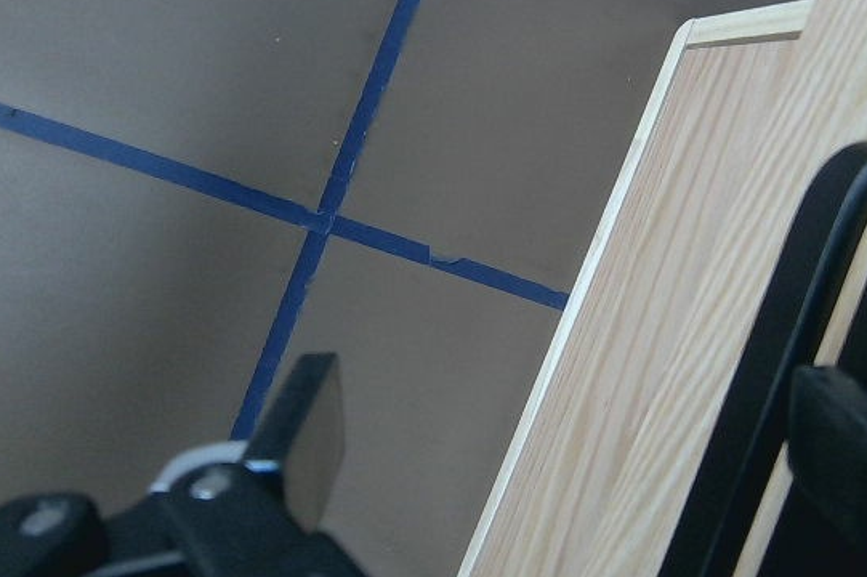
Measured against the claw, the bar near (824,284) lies right.
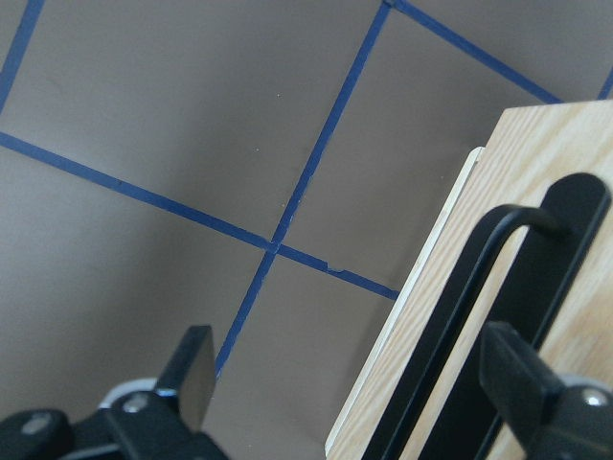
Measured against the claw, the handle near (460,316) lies right.
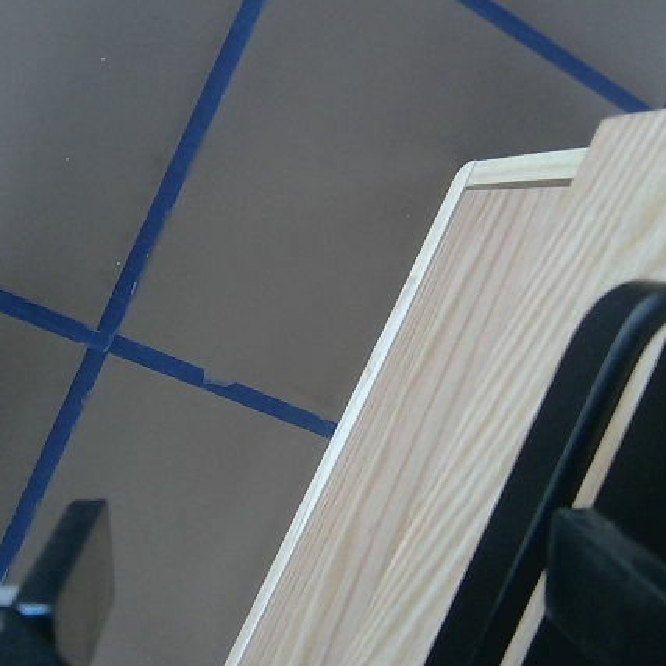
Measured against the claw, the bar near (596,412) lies right.
